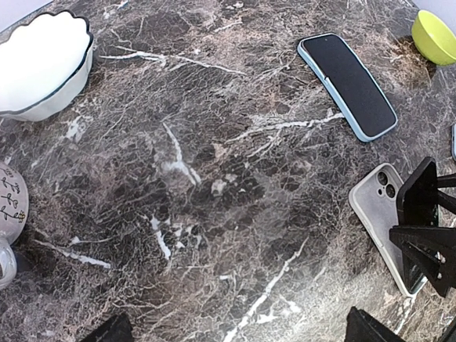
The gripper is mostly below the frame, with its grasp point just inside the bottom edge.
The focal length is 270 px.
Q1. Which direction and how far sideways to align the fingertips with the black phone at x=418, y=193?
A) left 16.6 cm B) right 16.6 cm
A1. B)

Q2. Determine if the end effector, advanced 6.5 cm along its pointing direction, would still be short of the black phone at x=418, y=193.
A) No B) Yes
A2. B)

